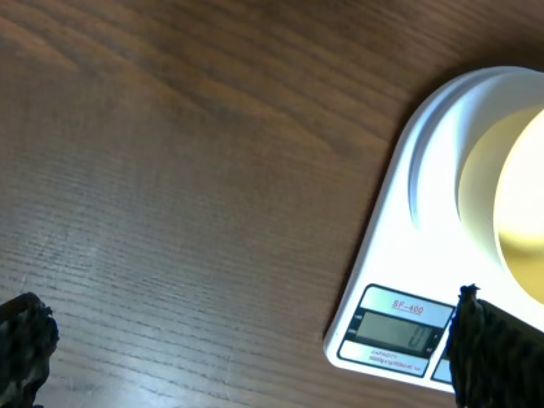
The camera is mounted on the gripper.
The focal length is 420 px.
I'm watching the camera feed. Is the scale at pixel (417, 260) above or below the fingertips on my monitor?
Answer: above
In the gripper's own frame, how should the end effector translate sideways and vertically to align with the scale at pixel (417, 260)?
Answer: right 10.3cm / down 9.4cm
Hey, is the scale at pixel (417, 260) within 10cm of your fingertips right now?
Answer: no
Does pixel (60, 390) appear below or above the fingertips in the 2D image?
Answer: below
